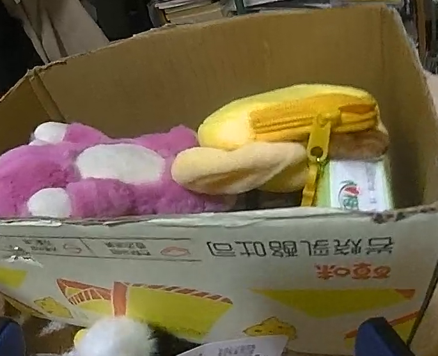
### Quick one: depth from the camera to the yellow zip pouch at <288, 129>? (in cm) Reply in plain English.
It's 14.7cm away.

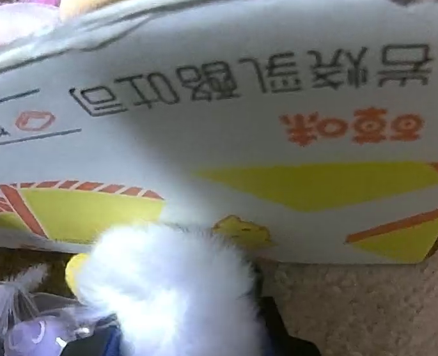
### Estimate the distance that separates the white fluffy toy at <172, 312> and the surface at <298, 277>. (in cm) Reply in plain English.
It's about 5.7cm.

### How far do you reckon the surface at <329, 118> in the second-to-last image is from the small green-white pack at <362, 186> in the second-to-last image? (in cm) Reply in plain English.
~2.8cm

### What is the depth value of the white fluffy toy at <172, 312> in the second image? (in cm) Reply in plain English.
Around 9.6cm.

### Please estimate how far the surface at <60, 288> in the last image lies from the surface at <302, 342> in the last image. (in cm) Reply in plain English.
roughly 12.0cm

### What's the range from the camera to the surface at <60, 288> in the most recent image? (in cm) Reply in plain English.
16.5cm or so.

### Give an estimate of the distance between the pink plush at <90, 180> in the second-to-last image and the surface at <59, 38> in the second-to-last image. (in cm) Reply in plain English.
The distance is about 103.3cm.

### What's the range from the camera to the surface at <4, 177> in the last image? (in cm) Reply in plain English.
It's about 9.4cm away.

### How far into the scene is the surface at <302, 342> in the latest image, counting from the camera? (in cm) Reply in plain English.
That's 9.0cm.

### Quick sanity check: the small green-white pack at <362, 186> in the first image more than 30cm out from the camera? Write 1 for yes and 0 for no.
0

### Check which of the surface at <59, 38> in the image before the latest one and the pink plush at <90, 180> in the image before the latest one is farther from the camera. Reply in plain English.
My answer is the surface at <59, 38> in the image before the latest one.

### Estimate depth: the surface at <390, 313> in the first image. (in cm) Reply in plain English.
That's 13.5cm.

